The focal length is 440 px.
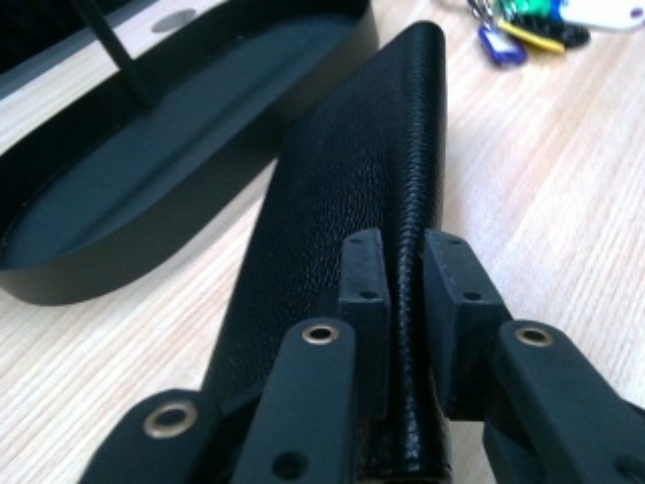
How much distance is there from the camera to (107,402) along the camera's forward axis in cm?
18.0

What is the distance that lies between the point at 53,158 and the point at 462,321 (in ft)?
1.035

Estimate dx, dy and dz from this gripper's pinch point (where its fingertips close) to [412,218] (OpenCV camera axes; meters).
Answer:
(0.007, -0.013, 0.018)

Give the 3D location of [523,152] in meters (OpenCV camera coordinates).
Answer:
(0.095, -0.042, 0.198)

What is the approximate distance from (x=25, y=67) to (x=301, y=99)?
1.607 meters

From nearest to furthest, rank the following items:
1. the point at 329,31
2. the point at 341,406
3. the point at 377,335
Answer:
the point at 341,406
the point at 377,335
the point at 329,31

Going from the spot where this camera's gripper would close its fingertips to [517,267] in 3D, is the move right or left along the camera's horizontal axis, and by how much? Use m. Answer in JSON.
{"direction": "right", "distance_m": 0.055}

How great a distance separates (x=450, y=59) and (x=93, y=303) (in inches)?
9.60

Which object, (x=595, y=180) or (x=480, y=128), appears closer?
(x=595, y=180)

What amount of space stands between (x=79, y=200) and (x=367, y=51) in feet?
0.677

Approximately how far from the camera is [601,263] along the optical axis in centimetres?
15.1

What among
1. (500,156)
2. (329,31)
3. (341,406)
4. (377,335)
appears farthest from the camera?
(329,31)

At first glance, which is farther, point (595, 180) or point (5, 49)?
point (5, 49)

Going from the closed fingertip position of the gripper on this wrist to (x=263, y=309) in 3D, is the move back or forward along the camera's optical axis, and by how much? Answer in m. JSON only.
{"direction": "forward", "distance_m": 0.044}

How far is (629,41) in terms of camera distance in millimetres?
227

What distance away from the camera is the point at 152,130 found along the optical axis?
1.042 ft

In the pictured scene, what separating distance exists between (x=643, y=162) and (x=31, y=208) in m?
0.343

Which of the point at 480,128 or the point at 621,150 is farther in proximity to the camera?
the point at 480,128

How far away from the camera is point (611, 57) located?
222mm

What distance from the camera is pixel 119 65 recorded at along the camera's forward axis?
30.7 centimetres

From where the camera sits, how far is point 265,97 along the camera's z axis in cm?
30.3

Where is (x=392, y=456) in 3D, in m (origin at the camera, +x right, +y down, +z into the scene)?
(0.013, 0.039, 0.078)

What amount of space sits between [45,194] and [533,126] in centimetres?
30.1

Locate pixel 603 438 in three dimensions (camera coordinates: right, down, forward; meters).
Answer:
(0.032, 0.023, 0.047)

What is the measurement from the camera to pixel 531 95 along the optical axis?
0.726 feet

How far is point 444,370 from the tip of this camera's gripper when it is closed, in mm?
36

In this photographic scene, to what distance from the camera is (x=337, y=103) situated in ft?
0.718
